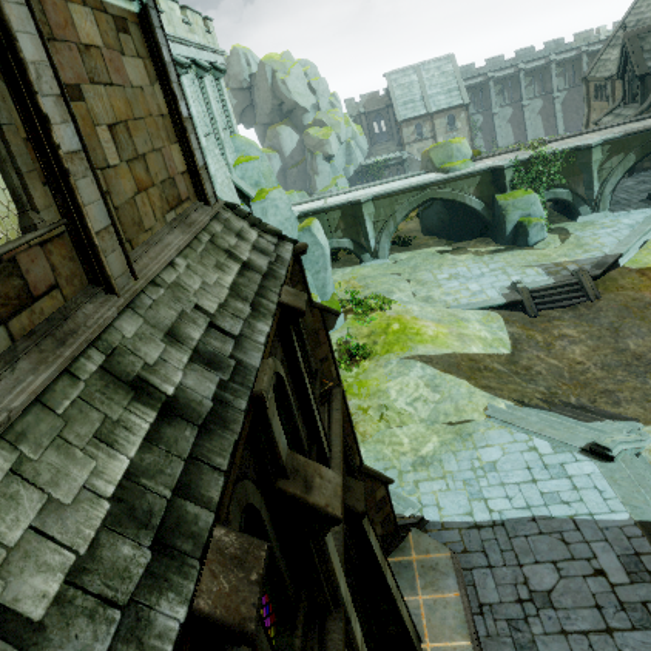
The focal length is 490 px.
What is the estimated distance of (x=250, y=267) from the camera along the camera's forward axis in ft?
27.0

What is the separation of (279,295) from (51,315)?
161 inches

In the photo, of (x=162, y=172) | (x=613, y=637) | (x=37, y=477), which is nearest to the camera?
(x=37, y=477)

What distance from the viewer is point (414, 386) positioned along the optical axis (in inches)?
813

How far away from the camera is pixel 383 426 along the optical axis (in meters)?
19.6

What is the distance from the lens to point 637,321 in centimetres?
2404

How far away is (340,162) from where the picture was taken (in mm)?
62270

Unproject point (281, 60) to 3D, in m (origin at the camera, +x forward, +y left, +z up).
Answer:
(59.59, 5.64, 33.94)

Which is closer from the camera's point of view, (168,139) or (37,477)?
(37,477)

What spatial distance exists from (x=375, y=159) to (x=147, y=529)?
6204 cm

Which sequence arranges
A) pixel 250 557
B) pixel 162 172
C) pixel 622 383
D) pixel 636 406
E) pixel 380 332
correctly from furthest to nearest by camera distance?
pixel 380 332 → pixel 622 383 → pixel 636 406 → pixel 162 172 → pixel 250 557

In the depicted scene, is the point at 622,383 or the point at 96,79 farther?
the point at 622,383

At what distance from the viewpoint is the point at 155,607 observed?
127 inches

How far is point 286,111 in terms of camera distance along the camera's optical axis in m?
61.1

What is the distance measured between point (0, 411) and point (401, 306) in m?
24.0

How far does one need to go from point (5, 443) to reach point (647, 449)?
1859 centimetres

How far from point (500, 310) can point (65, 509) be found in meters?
25.8

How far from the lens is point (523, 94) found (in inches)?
2503

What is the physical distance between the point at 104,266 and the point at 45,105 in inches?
67.0

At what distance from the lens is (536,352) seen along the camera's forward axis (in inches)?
922

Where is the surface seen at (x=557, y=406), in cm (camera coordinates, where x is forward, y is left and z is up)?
(1960, -839, -282)

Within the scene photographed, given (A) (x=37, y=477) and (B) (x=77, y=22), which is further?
(B) (x=77, y=22)

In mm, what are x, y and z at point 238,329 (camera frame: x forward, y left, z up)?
(6394, 1155, -29)
